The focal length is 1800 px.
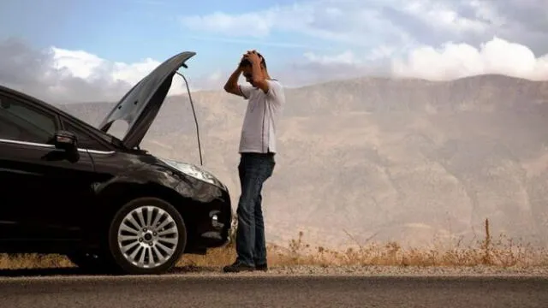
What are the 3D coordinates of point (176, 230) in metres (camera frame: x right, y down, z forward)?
(-0.85, 0.67, 15.84)

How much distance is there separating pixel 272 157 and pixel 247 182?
0.34 m

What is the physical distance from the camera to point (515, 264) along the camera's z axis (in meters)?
19.5

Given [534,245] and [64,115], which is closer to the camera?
[64,115]

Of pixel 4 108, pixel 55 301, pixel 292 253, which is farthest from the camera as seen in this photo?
pixel 292 253

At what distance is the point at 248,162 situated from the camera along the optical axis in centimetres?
1672

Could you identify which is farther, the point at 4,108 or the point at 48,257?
the point at 48,257

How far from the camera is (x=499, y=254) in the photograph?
2014 cm

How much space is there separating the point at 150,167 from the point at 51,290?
7.88 ft

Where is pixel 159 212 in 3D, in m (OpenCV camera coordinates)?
(-1.00, 0.51, 15.76)

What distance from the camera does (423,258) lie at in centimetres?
2010

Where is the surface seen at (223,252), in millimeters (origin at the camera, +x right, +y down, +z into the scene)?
(-615, 1213, 22110)

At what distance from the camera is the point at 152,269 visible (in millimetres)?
15815

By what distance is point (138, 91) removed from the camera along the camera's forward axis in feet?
57.1

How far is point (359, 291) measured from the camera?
1422 centimetres

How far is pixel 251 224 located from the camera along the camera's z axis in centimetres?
1694

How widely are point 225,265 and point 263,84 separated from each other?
2.87 meters

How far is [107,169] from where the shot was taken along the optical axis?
1567 cm

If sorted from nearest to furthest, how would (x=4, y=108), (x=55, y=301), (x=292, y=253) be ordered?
(x=55, y=301) → (x=4, y=108) → (x=292, y=253)

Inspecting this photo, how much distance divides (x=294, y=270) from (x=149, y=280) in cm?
304

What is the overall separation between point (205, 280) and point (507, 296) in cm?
276

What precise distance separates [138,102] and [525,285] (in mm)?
4112
